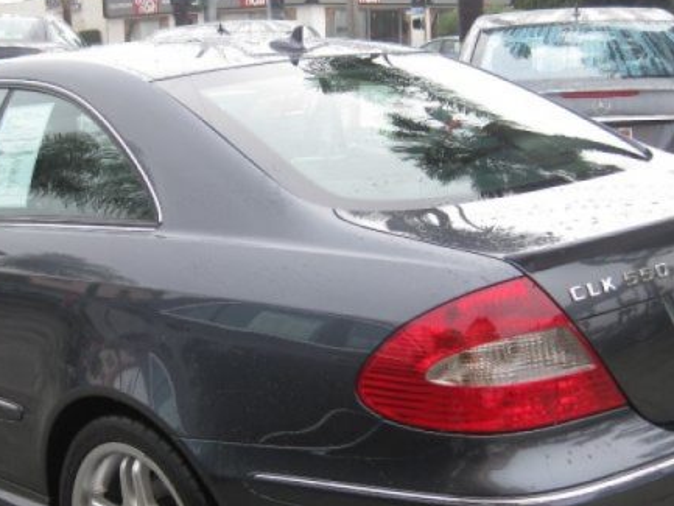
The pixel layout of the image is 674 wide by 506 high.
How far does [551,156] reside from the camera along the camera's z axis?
3.57m

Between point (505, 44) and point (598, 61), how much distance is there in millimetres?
843

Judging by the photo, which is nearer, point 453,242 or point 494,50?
point 453,242

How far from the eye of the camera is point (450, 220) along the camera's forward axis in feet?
9.59

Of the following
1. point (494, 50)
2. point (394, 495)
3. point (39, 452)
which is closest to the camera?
point (394, 495)

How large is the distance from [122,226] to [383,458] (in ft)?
3.30

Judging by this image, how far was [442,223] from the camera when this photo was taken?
2898 mm

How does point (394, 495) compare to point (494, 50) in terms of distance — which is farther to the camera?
point (494, 50)

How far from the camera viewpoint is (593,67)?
8.21 meters

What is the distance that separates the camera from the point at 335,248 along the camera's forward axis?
9.23 ft

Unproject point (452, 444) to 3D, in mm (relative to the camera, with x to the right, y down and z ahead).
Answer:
(227, 378, 2570)

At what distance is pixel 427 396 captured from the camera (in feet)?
8.48

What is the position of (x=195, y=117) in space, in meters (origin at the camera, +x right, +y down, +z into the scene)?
(-0.36, -0.34, 3.28)

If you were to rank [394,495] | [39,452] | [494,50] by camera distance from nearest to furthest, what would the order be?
[394,495]
[39,452]
[494,50]

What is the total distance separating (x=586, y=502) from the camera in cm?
255

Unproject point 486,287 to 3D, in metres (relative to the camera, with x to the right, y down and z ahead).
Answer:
(0.30, 0.07, 2.60)

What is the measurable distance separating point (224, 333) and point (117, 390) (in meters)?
0.36

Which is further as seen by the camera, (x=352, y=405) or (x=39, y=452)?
(x=39, y=452)

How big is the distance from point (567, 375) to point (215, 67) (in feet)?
4.90

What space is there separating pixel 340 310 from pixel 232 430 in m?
0.37

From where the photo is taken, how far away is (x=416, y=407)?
259 cm

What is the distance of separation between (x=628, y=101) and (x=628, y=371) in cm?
506

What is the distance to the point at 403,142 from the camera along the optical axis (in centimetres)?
344
